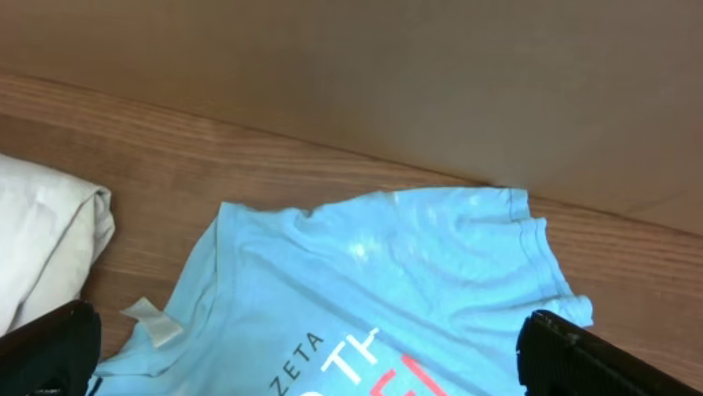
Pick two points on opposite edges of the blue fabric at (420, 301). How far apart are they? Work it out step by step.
Physical size ~ 39.1 cm
Opposite edges: (169, 301), (589, 301)
Apparent size = 589 - 169 = 420 px
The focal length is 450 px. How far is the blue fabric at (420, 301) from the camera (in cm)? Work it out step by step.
Distance from the camera = focal length * physical size / apparent size = 450 * 39.1 / 420 = 41.9 cm
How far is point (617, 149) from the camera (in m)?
0.340
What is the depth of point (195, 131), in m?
0.450
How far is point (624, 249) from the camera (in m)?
0.457
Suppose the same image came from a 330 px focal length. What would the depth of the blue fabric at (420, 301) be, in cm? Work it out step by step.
Distance from the camera = focal length * physical size / apparent size = 330 * 39.1 / 420 = 30.7 cm
